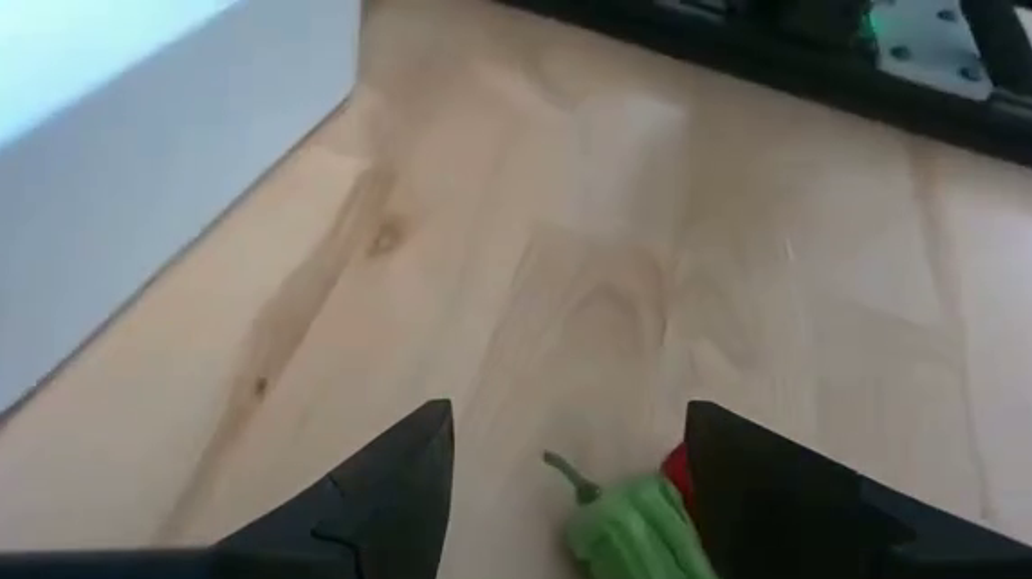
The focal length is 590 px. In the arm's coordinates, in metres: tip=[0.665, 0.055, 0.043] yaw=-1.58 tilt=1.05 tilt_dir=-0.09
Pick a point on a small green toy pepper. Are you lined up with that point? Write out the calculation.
Small green toy pepper: pixel (630, 534)
Spot straight below the gripper: (537, 503)
Gap right in the picture ≈ 0.017 m
Gap up in the picture ≈ -0.010 m
Picture right, in the arm's axes = (cos(yaw), sin(yaw)) = (cos(-1.58), sin(-1.58)) = (-0.009, -1.000)
Picture up, in the arm's axes = (-sin(yaw), cos(yaw)) = (1.000, -0.009)
Move = gap right × picture right + gap up × picture up = 0.017 × (-0.009, -1.000) + (-0.010) × (1.000, -0.009) = (-0.010, -0.017) m
New position = tip + move = (0.665, 0.055) + (-0.010, -0.017) = (0.655, 0.038) m
Distance to move = √((-0.010)² + (-0.017)²) = 0.01972 m
Lined up (within 0.02 m)? 0.01972 < 0.02, so yes
